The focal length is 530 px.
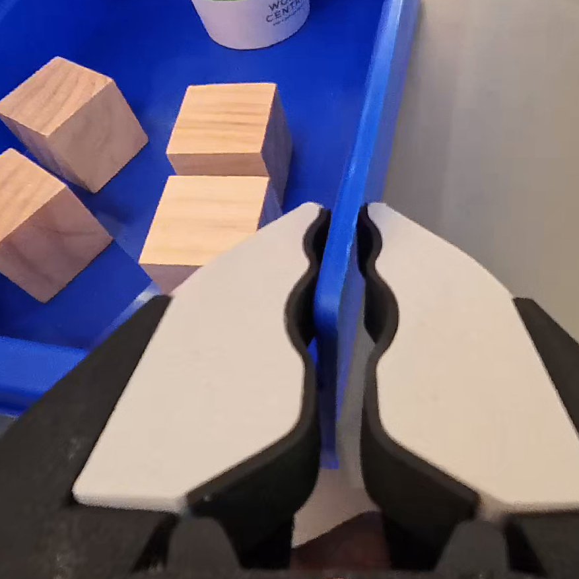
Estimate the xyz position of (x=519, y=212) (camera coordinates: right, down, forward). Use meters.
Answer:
(0.098, -0.033, 0.213)

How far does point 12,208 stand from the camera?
0.208 meters

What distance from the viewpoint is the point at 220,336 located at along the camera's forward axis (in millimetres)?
89

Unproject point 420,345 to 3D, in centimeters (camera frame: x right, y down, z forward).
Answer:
(2.1, 0.9, 8.4)

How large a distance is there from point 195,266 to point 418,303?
10.4cm

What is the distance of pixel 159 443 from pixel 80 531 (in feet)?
0.042

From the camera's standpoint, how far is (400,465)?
69mm

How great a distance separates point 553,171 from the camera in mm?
220

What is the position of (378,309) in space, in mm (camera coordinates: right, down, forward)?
(17, 3, 97)

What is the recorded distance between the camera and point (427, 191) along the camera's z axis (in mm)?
228

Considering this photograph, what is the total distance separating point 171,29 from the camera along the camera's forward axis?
1.023 ft

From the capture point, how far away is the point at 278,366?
82 millimetres

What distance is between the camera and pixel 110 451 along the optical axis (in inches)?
2.87

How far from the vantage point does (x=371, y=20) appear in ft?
0.929
